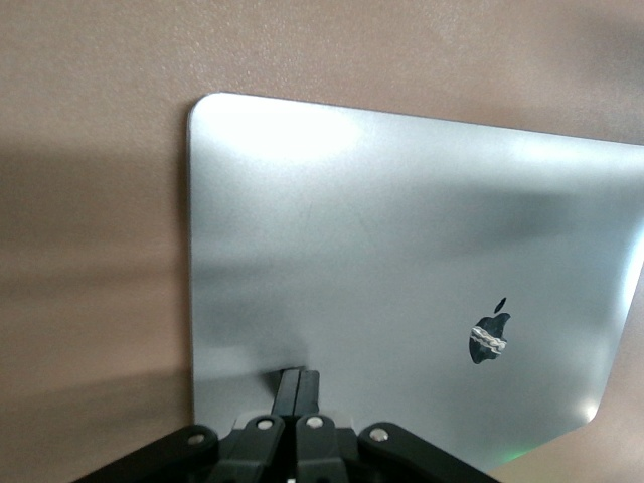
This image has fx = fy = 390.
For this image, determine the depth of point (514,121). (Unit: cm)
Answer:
I'd say 19 centimeters.
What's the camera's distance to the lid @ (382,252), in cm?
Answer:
I'd estimate 17 centimeters.
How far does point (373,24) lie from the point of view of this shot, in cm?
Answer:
Its depth is about 14 centimeters.
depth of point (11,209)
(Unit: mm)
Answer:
108 millimeters, roughly.
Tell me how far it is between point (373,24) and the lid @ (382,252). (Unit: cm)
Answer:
Somewhere around 9 centimeters.
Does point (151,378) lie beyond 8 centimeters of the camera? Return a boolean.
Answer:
true
